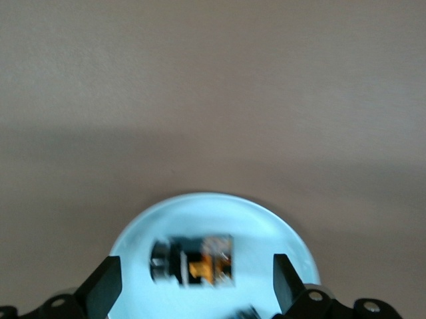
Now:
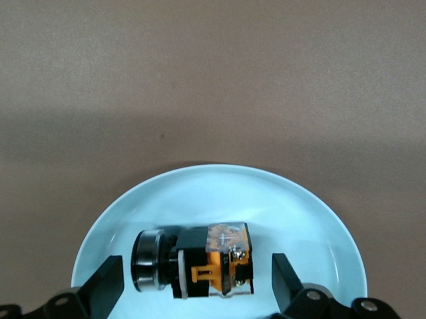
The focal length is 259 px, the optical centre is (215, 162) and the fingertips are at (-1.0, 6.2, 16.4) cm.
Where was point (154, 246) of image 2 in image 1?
[165, 250]
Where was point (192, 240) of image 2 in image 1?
[192, 247]
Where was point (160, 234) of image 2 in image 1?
[169, 242]
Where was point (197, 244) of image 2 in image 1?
[195, 250]
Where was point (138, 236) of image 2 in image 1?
[154, 243]
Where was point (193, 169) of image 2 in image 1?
[193, 197]
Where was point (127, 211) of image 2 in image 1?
[145, 225]
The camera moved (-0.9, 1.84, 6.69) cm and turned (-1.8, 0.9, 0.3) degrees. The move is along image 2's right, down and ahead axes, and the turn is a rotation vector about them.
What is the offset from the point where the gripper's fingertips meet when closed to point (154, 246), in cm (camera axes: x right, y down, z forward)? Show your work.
Match in image 1: (165, 250)
Lens distortion: small
Corrected for the turn = (165, 250) rotated by (1.8, -0.9, -0.3) degrees = (162, 242)
Disparity in x = 162 - 154 = 8 px, too small to triangulate
Estimated depth ~ 14.5 cm
Right of the camera = (x - centre x) * depth / focal length = (154 - 215) * 14.5 / 259 = -3.4 cm
Down from the camera = (y - centre y) * depth / focal length = (246 - 162) * 14.5 / 259 = 4.7 cm
From the fingertips = (right, down, depth) - fingertips = (-3.4, 4.7, 14.5) - (-1.0, 6.2, 16.4) = (-2.4, -1.5, -1.9) cm
Is that point where the fingertips would close? maybe
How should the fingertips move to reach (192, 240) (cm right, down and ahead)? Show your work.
Match in image 1: (192, 247)
Lens distortion: small
Corrected for the turn = (192, 247) rotated by (1.8, -0.9, -0.3) degrees = (189, 238)
Disparity in x = 189 - 192 = -3 px, too small to triangulate
Estimated depth ~ 14.8 cm
Right of the camera = (x - centre x) * depth / focal length = (192 - 215) * 14.8 / 259 = -1.3 cm
Down from the camera = (y - centre y) * depth / focal length = (240 - 162) * 14.8 / 259 = 4.5 cm
From the fingertips = (right, down, depth) - fingertips = (-1.3, 4.5, 14.8) - (-1.0, 6.2, 16.4) = (-0.3, -1.7, -1.6) cm
Is that point where the fingertips would close? no
